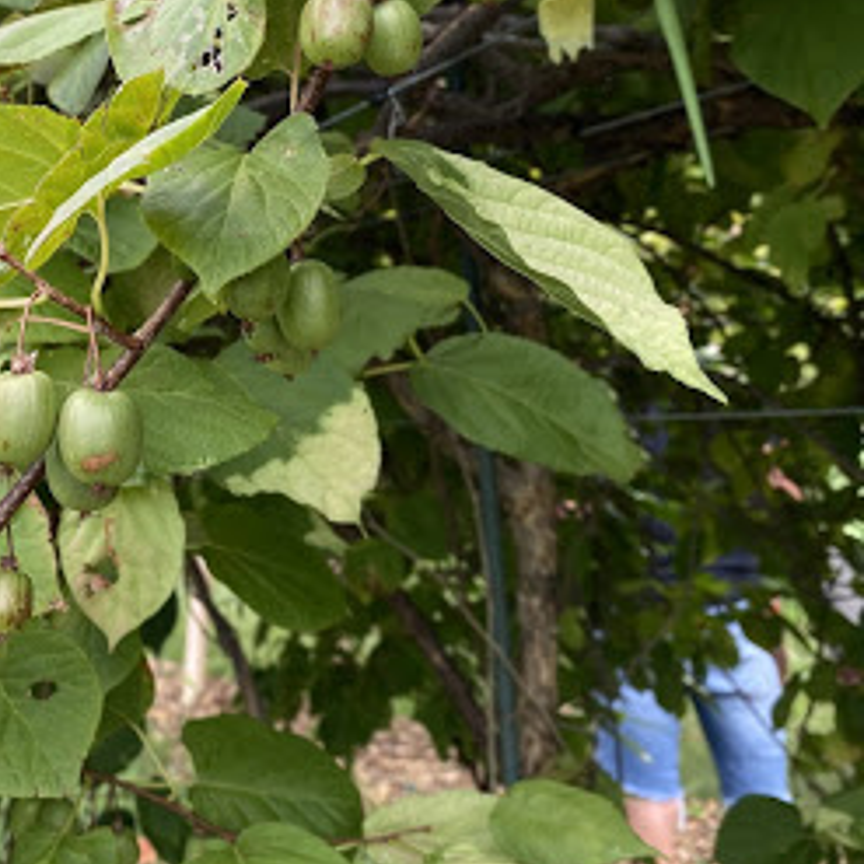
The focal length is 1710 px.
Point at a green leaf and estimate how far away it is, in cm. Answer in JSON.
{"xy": [557, 253], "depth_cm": 52.7}
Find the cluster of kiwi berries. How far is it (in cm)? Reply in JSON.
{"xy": [33, 435], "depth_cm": 52.2}
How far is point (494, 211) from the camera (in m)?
0.541
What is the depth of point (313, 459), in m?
0.745
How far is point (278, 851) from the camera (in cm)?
72.5
